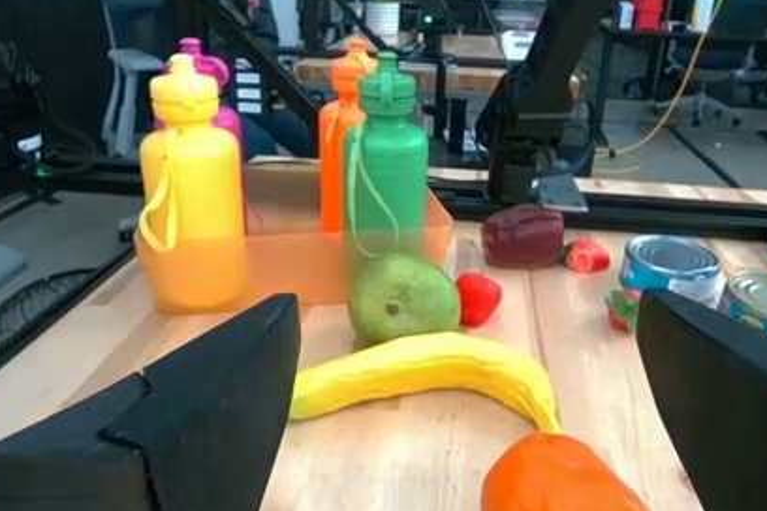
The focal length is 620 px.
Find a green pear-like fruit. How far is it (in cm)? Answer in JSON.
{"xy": [405, 303], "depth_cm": 42.0}
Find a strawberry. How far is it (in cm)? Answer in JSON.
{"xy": [480, 292], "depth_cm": 48.8}
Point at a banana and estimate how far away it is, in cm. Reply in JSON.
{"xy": [448, 359], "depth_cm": 39.8}
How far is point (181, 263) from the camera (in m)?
0.459
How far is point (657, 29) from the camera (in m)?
3.642
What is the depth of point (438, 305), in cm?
42.4
